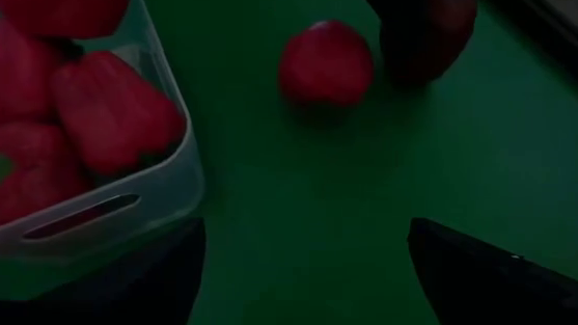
Prompt: Compute the depth of the spot at pixel (361, 133) in camera coordinates. [mm]
Response: 267

Prompt: How far into the scene is the spot at pixel (180, 61), counting from the camera (mm)?
Response: 302

Prompt: Tell me which of the spot at pixel (469, 123) and the spot at pixel (40, 138) is more distant from the lens.
Response: spot at pixel (469, 123)

Prompt: From this vantage point, how far off is the spot at pixel (517, 136) (mm)?
Response: 268

Prompt: please estimate depth for the spot at pixel (80, 280)
[mm]
Response: 63

